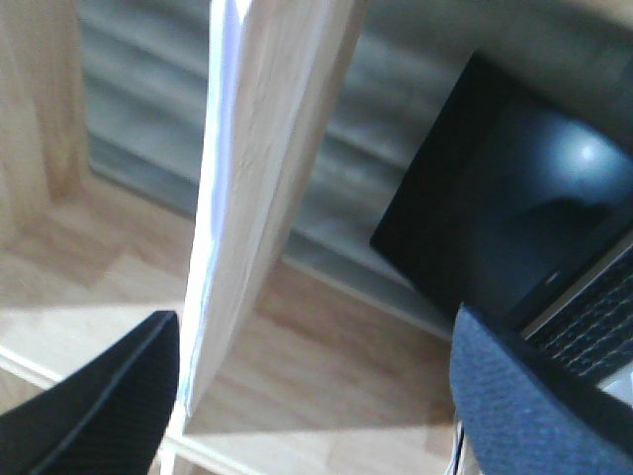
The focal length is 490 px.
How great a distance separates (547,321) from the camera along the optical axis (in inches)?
20.02

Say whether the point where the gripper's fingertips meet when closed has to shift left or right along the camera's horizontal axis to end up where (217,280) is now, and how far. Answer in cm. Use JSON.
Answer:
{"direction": "left", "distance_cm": 6.2}

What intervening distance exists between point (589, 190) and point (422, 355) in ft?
1.163

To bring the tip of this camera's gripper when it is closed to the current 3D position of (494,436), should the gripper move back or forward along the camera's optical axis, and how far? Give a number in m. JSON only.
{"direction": "back", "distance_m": 0.023}

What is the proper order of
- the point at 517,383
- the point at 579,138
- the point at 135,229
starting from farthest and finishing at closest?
the point at 135,229 > the point at 579,138 > the point at 517,383

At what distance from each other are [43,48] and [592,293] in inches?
24.53

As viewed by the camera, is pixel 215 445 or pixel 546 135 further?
pixel 215 445

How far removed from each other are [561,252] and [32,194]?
25.11 inches

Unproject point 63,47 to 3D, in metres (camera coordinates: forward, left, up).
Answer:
(0.589, 0.297, 0.204)

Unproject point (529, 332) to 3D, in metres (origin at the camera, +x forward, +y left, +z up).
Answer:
(0.532, -0.231, -0.121)

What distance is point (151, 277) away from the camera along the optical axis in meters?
0.671

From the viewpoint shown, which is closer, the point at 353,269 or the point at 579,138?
the point at 579,138

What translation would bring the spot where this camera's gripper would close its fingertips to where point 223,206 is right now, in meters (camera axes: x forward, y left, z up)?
(0.126, 0.046, 0.037)

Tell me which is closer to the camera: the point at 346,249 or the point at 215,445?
the point at 215,445

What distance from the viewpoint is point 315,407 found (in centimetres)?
62.1

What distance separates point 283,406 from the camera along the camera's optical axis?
24.06 inches

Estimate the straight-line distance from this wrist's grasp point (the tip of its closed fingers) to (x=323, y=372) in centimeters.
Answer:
56.2

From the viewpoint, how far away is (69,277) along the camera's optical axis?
635mm

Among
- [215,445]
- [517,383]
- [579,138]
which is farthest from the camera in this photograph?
[215,445]

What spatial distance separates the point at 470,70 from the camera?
1.618ft

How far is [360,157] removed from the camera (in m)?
0.693

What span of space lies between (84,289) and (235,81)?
1.754ft

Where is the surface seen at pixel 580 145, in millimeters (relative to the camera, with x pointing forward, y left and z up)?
(448, -239, 67)

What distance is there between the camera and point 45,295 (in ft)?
2.003

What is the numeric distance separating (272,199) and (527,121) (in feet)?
0.831

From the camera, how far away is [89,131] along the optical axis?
2.391 ft

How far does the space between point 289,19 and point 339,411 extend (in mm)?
519
